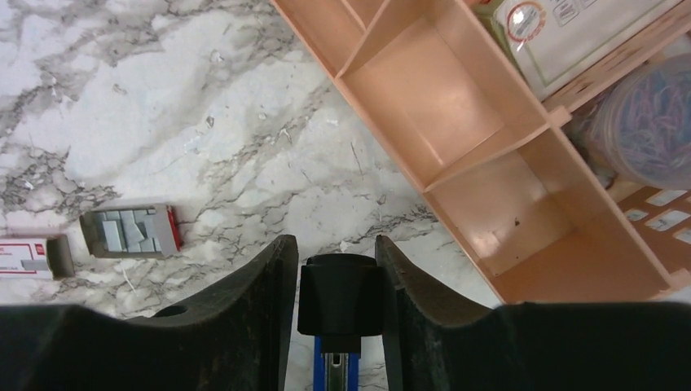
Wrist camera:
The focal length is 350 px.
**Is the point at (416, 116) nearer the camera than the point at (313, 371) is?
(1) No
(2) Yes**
(2) Yes

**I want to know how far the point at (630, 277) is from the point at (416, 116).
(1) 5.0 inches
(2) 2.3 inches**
(1) 5.0 inches

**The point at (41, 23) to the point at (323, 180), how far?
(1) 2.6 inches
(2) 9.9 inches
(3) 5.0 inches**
(2) 9.9 inches

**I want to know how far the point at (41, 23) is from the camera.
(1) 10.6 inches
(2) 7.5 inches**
(1) 10.6 inches

